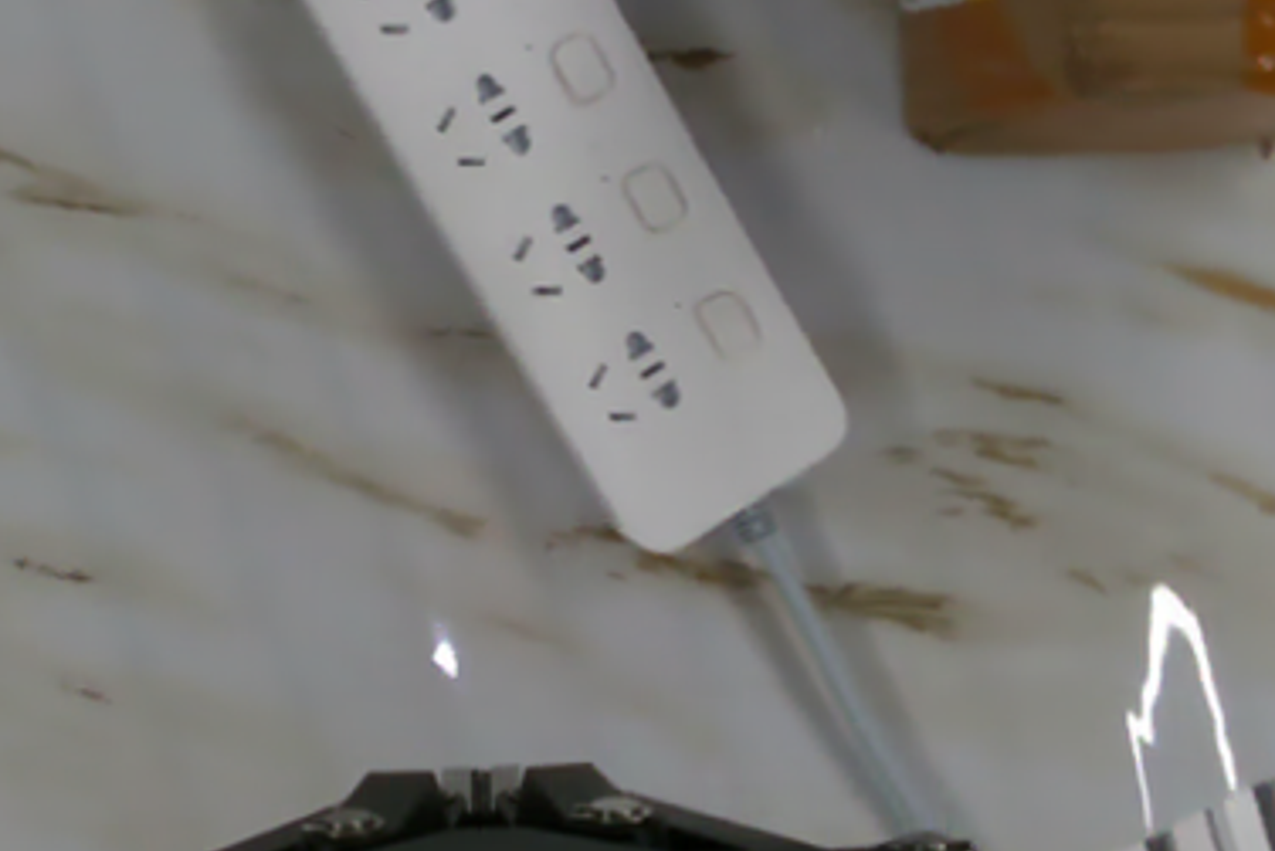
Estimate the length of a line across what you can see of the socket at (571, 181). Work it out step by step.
True size: about 7.3 cm
Edges: (455, 250), (676, 119)
Size in the image = sqrt((676 - 455)^2 + (250 - 119)^2) = 257 px
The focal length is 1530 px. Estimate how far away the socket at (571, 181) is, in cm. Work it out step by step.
Distance from the camera = focal length * true size / size in the image = 1530 * 7.3 / 257 = 43.5 cm
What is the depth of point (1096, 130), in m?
0.43
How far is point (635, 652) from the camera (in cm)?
47.3
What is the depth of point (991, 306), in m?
0.48
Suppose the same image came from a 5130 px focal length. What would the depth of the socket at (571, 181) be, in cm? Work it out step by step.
Distance from the camera = focal length * true size / size in the image = 5130 * 7.3 / 257 = 145.7 cm
